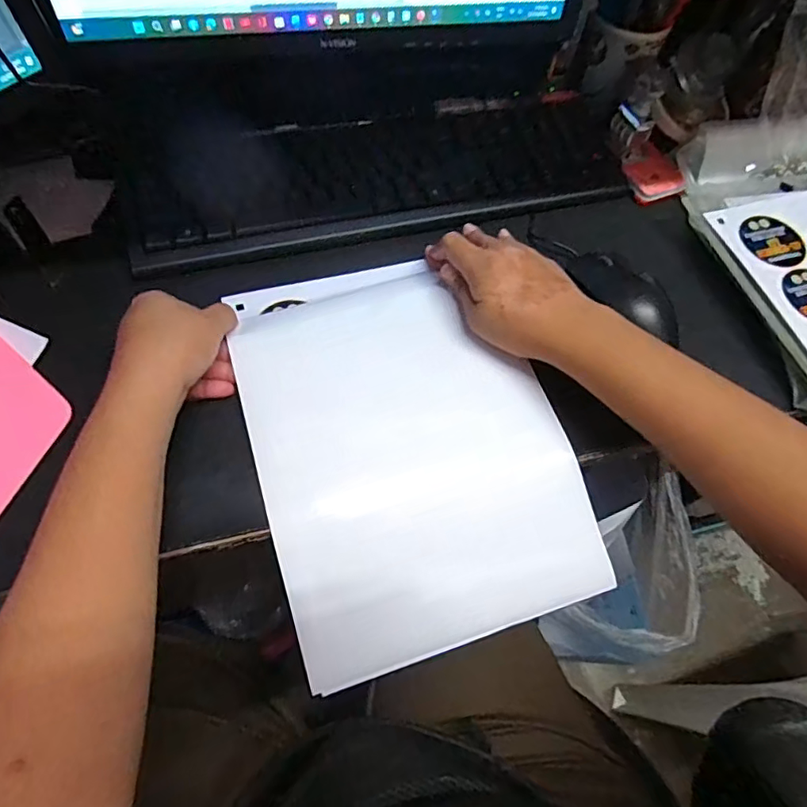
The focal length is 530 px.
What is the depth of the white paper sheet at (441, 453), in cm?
39.9
